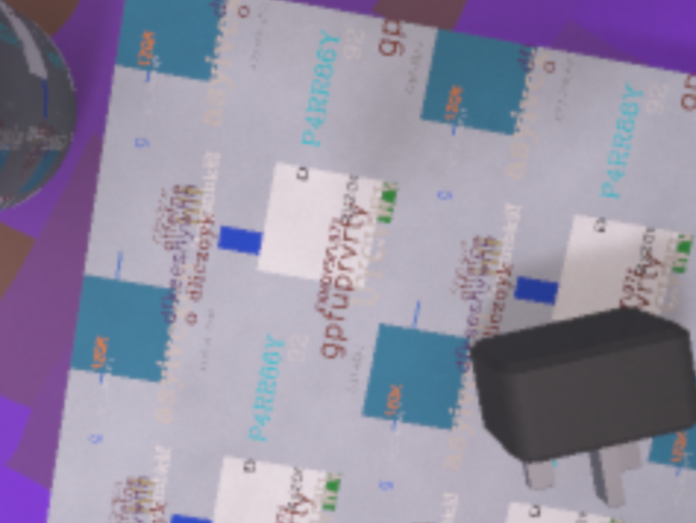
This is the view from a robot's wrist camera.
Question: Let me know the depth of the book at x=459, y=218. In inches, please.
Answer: 9.9 inches

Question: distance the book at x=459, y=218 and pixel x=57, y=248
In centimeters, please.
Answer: 10.3 centimeters

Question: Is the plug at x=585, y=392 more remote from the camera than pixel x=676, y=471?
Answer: No

